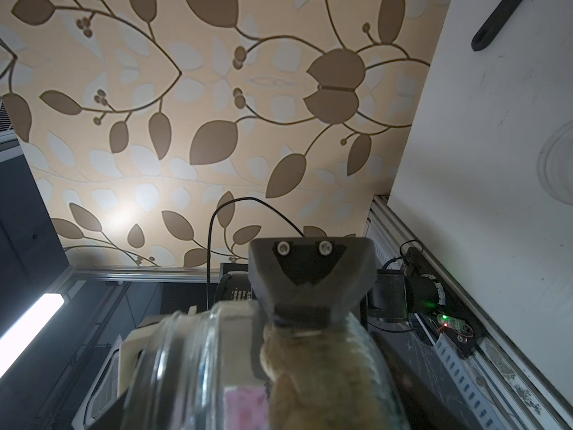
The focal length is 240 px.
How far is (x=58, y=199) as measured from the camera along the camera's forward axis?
2.187ft

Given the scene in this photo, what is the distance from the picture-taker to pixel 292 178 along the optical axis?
2.269 ft

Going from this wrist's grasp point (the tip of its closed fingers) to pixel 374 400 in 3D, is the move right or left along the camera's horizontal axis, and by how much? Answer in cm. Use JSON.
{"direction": "right", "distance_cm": 2.6}

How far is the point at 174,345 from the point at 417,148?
59.5 cm

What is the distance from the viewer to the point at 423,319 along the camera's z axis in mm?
477

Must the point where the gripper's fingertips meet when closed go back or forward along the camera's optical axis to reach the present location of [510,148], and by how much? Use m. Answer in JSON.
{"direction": "forward", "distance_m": 0.257}

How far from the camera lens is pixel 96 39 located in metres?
0.493

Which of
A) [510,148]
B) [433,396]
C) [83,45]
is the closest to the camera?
[433,396]

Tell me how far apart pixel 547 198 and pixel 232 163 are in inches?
23.28

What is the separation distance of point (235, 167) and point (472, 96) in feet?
1.700

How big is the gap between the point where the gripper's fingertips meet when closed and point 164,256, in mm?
816

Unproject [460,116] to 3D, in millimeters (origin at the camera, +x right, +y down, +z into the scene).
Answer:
(303, -161, 436)

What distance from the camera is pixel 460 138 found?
435 millimetres

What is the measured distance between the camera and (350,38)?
53.6cm

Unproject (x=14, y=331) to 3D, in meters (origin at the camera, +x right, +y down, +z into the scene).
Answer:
(-0.658, 0.263, 0.550)

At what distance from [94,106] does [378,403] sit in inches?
29.75

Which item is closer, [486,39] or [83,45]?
[486,39]

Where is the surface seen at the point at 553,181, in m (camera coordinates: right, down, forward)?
(0.318, -0.038, 0.303)

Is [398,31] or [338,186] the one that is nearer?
[398,31]

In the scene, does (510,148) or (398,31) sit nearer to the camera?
(510,148)

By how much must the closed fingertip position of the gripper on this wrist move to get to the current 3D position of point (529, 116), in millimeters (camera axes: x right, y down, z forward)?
(321, -169, 233)

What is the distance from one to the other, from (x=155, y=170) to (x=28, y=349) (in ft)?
1.644

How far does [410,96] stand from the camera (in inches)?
23.84

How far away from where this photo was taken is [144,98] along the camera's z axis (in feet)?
1.828

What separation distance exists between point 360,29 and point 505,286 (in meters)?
0.525

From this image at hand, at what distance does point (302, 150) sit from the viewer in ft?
2.144

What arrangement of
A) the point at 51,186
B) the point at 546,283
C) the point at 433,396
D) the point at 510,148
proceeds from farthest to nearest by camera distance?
1. the point at 51,186
2. the point at 510,148
3. the point at 546,283
4. the point at 433,396
